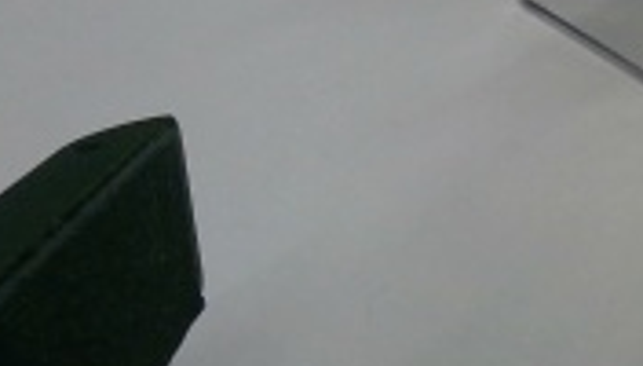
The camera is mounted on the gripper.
Prompt: Give the depth of pixel 367,353 relative to the camera. Report lengths in millimeters. Tell me briefly.
Response: 153 mm.

Prompt: What distance separates pixel 407,78 from the camera in millimeters? Tell me briefly.
Response: I'd estimate 214 mm.

Prompt: Say the depth of pixel 210,247. Report lengths in millimeters. Tell me briefly.
Response: It's roughly 177 mm from the lens.

Prompt: What's the camera depth reading for pixel 385,276 in millimeters? Tell me briefly.
Response: The camera is 166 mm from pixel 385,276.

Prompt: What depth would a depth sensor at the camera report for pixel 294,327 in millimeters? Tell me briefly.
Response: 159 mm from the camera.

Prompt: camera to pixel 600,133 distance pls
Report lengths in millimeters. Tell me briefly.
Response: That's 192 mm.

Prompt: How far does pixel 418,56 lie from the point of view of this shot in millimeters? Tell me briefly.
Response: I'd estimate 221 mm.

